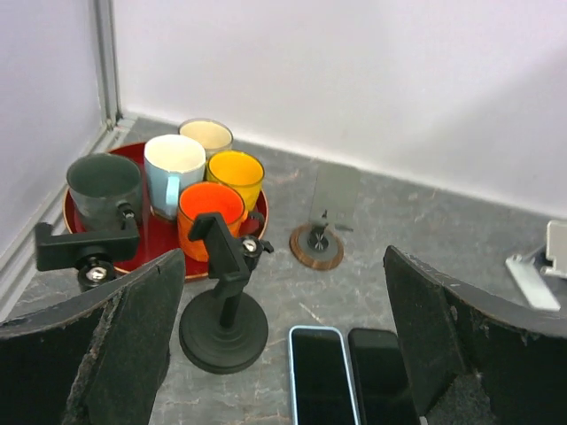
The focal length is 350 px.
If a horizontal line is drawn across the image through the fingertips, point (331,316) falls below it.
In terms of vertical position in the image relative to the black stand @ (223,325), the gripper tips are further up.
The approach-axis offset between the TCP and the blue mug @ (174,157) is 28.3 cm.
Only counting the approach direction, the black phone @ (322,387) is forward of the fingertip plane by 2.4 cm.
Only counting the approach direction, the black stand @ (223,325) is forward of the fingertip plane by 8.5 cm.
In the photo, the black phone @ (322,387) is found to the right of the gripper.
